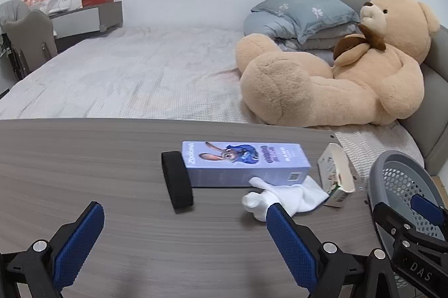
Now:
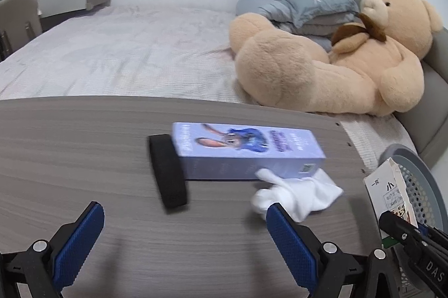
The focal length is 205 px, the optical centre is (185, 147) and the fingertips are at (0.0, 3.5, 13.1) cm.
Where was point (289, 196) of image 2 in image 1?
[275, 199]
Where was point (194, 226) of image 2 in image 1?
[198, 223]
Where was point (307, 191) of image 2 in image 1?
[294, 196]
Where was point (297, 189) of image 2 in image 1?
[285, 193]
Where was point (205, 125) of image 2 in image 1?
[207, 143]
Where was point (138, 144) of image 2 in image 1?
[153, 159]
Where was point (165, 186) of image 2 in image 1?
[174, 190]
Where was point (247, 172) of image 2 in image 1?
[242, 180]
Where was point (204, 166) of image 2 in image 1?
[206, 176]
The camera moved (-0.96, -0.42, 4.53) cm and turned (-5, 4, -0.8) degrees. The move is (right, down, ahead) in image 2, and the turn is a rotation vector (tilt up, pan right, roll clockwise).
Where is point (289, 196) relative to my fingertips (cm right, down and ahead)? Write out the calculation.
Same point in image 1: (275, 199)
Lens distortion: significant, but it mostly cancels in the depth
Without the rotation = (275, 199) rotated by (5, -4, 0.8) degrees = (256, 180)
Shift in x = 256 - 289 = -33 px
Pixels from centre = 256 - 185 = 71 px
Depth = (focal length · move right - pixels from centre · move ahead) / shift = (205 · (-0.96) - 71 · 4.53) / (-33) = (-196.8 - 321.63) / (-33) = -518.43 / (-33) = 15.7 cm
Right of the camera ≈ 9.0 cm
Down from the camera ≈ 4.3 cm
Offset = (right, down, depth) - fingertips = (9.0, 4.3, 15.7) - (0.0, 3.5, 13.1) = (9.0, 0.8, 2.6) cm
Would closing now pinch that exact spot? no
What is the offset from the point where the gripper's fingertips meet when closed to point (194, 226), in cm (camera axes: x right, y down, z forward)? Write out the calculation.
Same point in image 1: (198, 223)
Lens distortion: small
Without the rotation = (198, 223) rotated by (5, -4, 0.8) degrees = (183, 203)
Shift in y = 203 - 226 = -23 px
Pixels from centre = 203 - 147 = 56 px
Depth = (focal length · move down - pixels from centre · move ahead) / shift = (205 · (-0.42) - 56 · 4.53) / (-23) = (-86.1 - 253.68) / (-23) = -339.78 / (-23) = 14.8 cm
Right of the camera ≈ 0.7 cm
Down from the camera ≈ 6.0 cm
Offset = (right, down, depth) - fingertips = (0.7, 6.0, 14.8) - (0.0, 3.5, 13.1) = (0.7, 2.5, 1.7) cm
Would closing now pinch that exact spot? no
